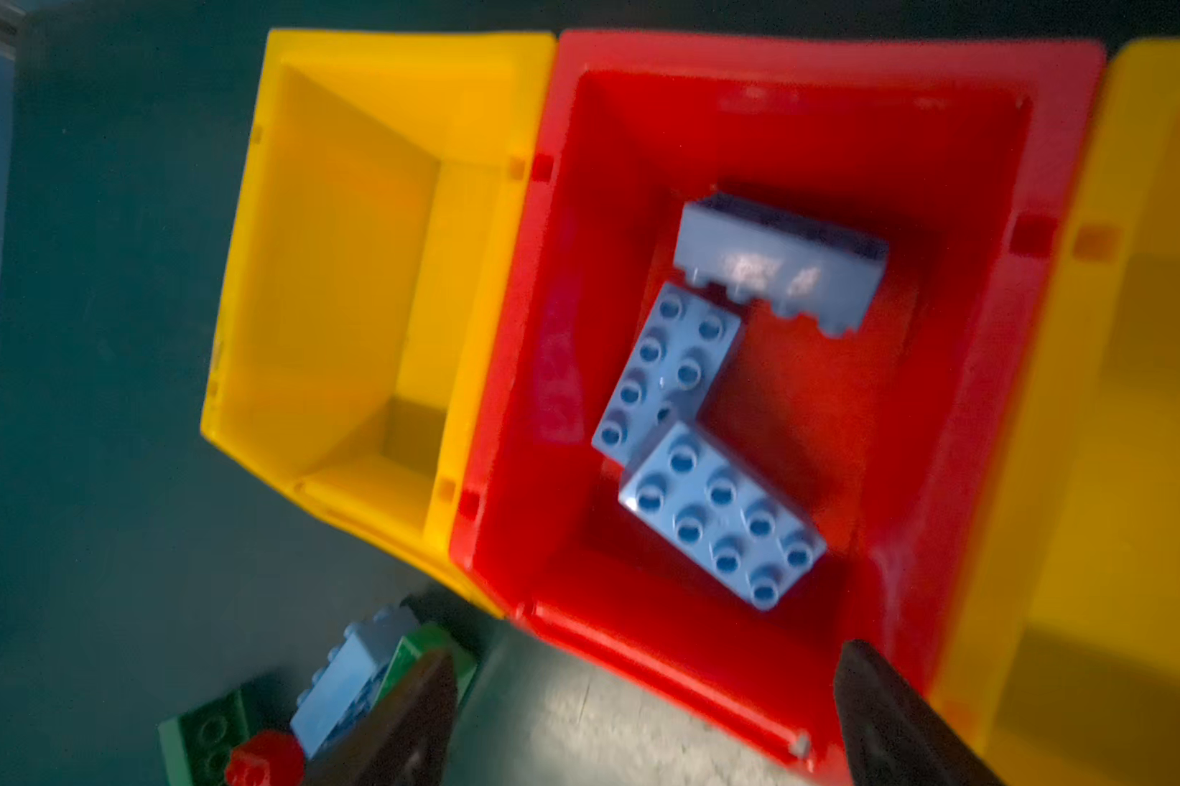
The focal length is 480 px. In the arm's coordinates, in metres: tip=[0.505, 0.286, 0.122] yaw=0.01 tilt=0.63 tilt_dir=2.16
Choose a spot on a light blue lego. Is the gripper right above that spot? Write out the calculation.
Light blue lego: at (694, 492)
Spot straight below the gripper: (715, 554)
Error right in the picture ≈ 0.001 m
Error up in the picture ≈ 0.027 m
Picture right, in the arm's axes = (cos(yaw), sin(yaw)) = (cos(0.01), sin(0.01)) = (1.000, 0.010)
Picture up, in the arm's axes = (-sin(yaw), cos(yaw)) = (-0.010, 1.000)
Move = error right × picture right + error up × picture up = 0.001 × (1.000, 0.010) + 0.027 × (-0.010, 1.000) = (0.001, 0.027) m
New position = tip + move = (0.505, 0.286) + (0.001, 0.027) = (0.506, 0.313) m
Length of the move = √(0.001² + 0.027²) = 0.027 m
Lined up (within 0.02 m)? 0.027 ≥ 0.02, so no
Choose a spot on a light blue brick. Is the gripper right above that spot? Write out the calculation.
Light blue brick: at (809, 264)
Spot straight below the gripper: (715, 554)
Error right in the picture ≈ 0.036 m
Error up in the picture ≈ 0.092 m
Picture right, in the arm's axes = (cos(yaw), sin(yaw)) = (cos(0.01), sin(0.01)) = (1.000, 0.010)
Picture up, in the arm's axes = (-sin(yaw), cos(yaw)) = (-0.010, 1.000)
Move = error right × picture right + error up × picture up = 0.036 × (1.000, 0.010) + 0.092 × (-0.010, 1.000) = (0.035, 0.092) m
New position = tip + move = (0.505, 0.286) + (0.035, 0.092) = (0.540, 0.378) m
Length of the move = √(0.035² + 0.092²) = 0.098 m
Lined up (within 0.02 m)? 0.098 ≥ 0.02, so no
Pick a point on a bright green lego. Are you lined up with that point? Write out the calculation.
Bright green lego: at (201, 737)
Spot straight below the gripper: (715, 554)
Error right in the picture ≈ -0.280 m
Error up in the picture ≈ -0.113 m
Picture right, in the arm's axes = (cos(yaw), sin(yaw)) = (cos(0.01), sin(0.01)) = (1.000, 0.010)
Picture up, in the arm's axes = (-sin(yaw), cos(yaw)) = (-0.010, 1.000)
Move = error right × picture right + error up × picture up = -0.280 × (1.000, 0.010) + (-0.113) × (-0.010, 1.000) = (-0.279, -0.116) m
New position = tip + move = (0.505, 0.286) + (-0.279, -0.116) = (0.226, 0.170) m
Length of the move = √((-0.279)² + (-0.116)²) = 0.302 m
Lined up (within 0.02 m)? 0.302 ≥ 0.02, so no
